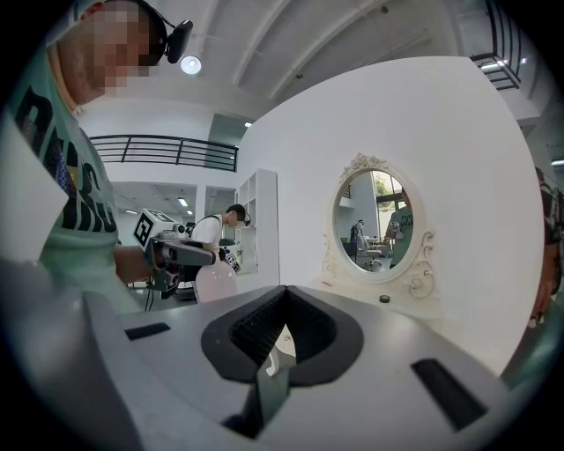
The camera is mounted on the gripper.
Report the point-to-point distance between the surface at (263, 178) and the bottle @ (216, 280). Tell me briefly.
=> 55.6 inches or so.
In this picture, how far from the camera is the bottle @ (216, 280)? Tell me briefly.
=> Estimated at 8.5 inches.
The surface at (198, 162) or the surface at (263, 178): which one is nearer the camera? Tell me briefly.
=> It's the surface at (263, 178).
How far off is the surface at (338, 200) from the surface at (192, 245)? Tell me briefly.
=> Just about 32.7 inches.
Tell me the distance from the camera to the surface at (338, 200). Tell me briefly.
=> About 32.9 inches from the camera.
Identify whichever of the surface at (301, 246) and the surface at (163, 273) lies farther from the camera. Tell me briefly.
=> Looks like the surface at (301, 246).
How far from the camera would you say the surface at (187, 296) is? Tell me briefly.
=> The camera is 69.1 inches from the surface at (187, 296).
Not the pixel distance, the real one: how far is the surface at (198, 162) from the surface at (187, 296)? Tell me briefly.
=> Around 133.8 inches, point to point.
